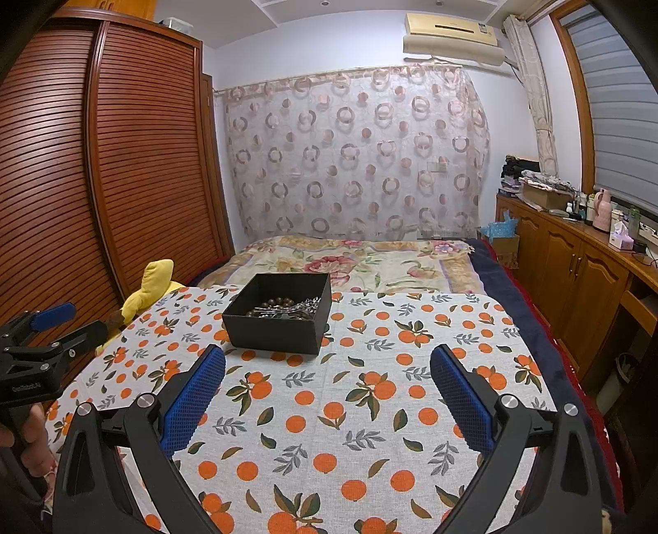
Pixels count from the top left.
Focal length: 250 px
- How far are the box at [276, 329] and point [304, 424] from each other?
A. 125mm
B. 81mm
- A.
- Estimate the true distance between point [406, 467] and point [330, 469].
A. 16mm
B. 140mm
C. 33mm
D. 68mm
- D.
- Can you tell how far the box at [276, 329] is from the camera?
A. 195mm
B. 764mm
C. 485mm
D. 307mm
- D.
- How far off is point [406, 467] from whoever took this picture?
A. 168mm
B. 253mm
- A.
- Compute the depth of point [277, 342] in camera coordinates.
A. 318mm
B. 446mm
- A.
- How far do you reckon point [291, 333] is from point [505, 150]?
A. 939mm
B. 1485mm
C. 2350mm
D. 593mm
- C.
